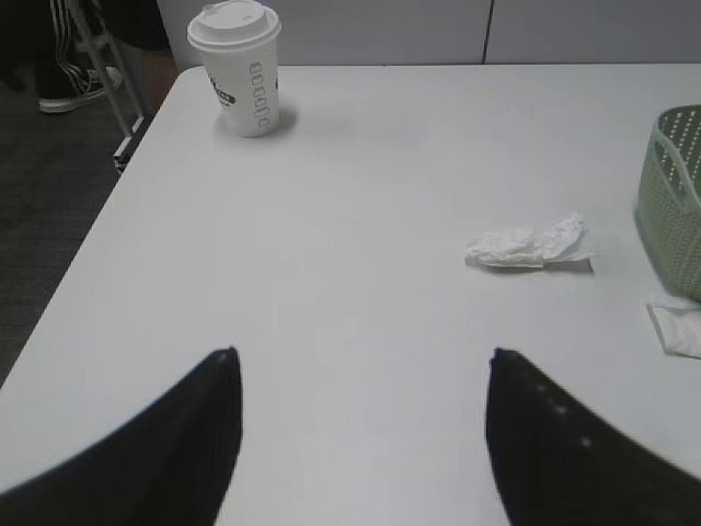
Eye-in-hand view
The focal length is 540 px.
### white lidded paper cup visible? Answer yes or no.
yes

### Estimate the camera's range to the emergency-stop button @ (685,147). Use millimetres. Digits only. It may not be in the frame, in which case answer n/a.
n/a

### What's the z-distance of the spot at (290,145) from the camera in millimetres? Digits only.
590

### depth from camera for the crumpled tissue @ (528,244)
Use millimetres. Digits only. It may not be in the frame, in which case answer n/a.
463

